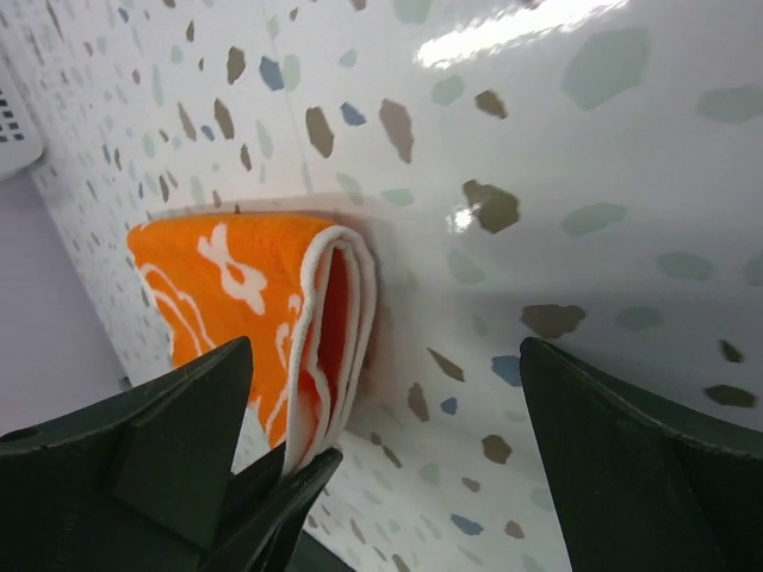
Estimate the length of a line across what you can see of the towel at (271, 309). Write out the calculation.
Physical size ≈ 11.5 cm
Opposite edges: (236, 214), (324, 448)
Size in the image = √((324 − 236)² + (448 − 214)²) = 250 px
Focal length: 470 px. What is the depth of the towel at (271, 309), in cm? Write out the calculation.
Distance = focal length × physical size / size in the image = 470 × 11.5 / 250 = 21.6 cm
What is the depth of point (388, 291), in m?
0.19
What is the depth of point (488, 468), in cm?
19.1
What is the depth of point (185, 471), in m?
0.10
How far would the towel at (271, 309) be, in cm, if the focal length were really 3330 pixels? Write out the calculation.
Distance = focal length × physical size / size in the image = 3330 × 11.5 / 250 = 153.2 cm
